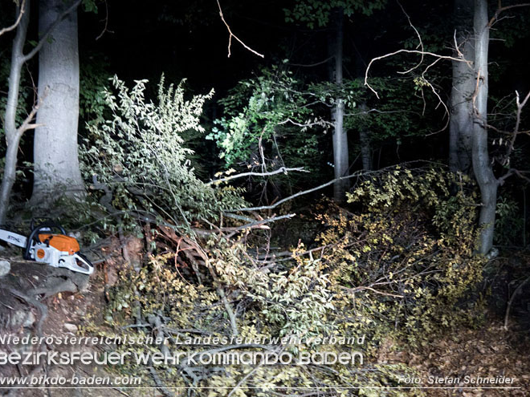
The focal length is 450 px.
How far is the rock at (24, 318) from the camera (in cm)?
402.7
